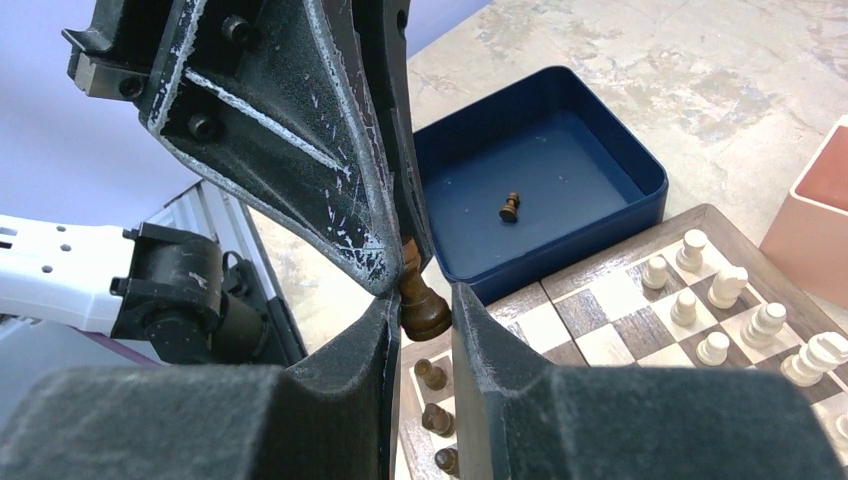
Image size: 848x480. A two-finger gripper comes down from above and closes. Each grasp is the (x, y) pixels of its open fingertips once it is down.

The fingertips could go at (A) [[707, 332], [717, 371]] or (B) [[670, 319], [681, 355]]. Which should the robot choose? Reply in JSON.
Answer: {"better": "A", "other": "slips"}

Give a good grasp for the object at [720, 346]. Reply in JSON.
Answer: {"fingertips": [[705, 327], [715, 377]]}

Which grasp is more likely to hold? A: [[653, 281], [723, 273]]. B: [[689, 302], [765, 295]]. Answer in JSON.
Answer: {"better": "B", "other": "slips"}

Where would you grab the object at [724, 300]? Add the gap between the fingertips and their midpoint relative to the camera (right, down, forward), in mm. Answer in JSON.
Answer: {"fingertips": [[698, 299], [751, 286]], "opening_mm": 33, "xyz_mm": [192, 30, 282]}

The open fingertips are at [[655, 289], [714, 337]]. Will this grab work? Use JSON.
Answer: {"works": false, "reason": "blocked"}

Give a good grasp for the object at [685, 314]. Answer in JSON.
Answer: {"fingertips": [[671, 296], [694, 332]]}

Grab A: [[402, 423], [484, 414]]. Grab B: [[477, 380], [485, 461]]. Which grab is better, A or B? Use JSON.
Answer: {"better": "A", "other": "misses"}

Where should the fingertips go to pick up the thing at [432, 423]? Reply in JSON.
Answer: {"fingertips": [[441, 388], [444, 461]]}

